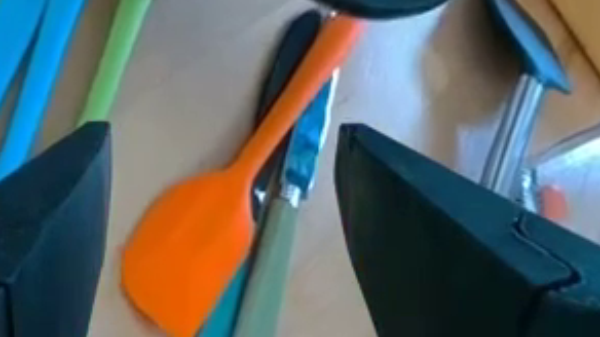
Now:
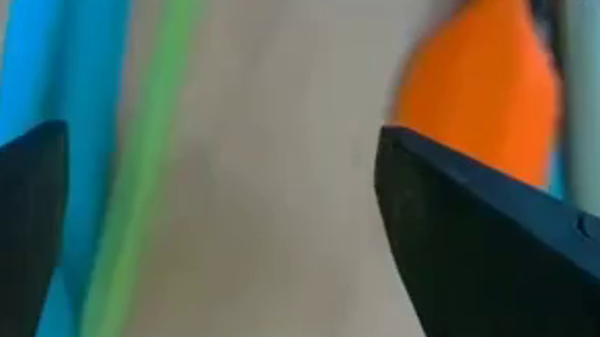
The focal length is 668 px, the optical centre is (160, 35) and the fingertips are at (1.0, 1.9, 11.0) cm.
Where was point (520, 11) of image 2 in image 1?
[248, 184]
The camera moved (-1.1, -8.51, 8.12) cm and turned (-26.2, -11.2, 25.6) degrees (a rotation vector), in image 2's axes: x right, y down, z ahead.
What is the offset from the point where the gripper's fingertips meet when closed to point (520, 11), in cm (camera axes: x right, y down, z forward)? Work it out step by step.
Same point in image 1: (248, 184)
Lens distortion: small
With the camera's turn undone = (248, 184) rotated by (26.2, 11.2, -25.6) degrees = (377, -206)
Shift in y = -206 - 11 = -217 px
Pixels from centre = -206 - 35 = -241 px
Depth = (focal length * move down - pixels from centre * move ahead) / shift = (668 * (-8.51) - (-241) * 8.12) / (-217) = (-5684.68 - (-1956.92)) / (-217) = -3727.76 / (-217) = 17.2 cm
Right of the camera = (x - centre x) * depth / focal length = (520 - 160) * 17.2 / 668 = 9.3 cm
Down from the camera = (y - centre y) * depth / focal length = (11 - 35) * 17.2 / 668 = -0.6 cm
Offset = (right, down, depth) - fingertips = (9.3, -0.6, 17.2) - (1.0, 1.9, 11.0) = (8.3, -2.5, 6.2) cm
Between the fingers? no
